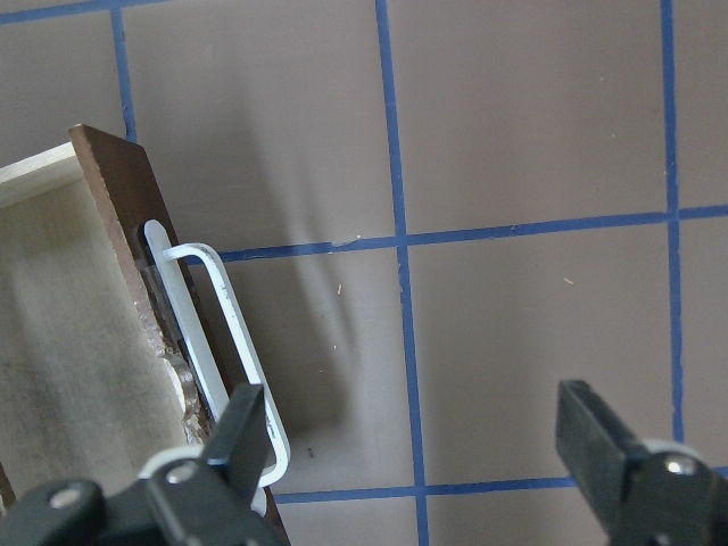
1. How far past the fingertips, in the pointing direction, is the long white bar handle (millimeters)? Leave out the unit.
191
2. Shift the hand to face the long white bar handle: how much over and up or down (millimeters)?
151 to the left, then 9 up
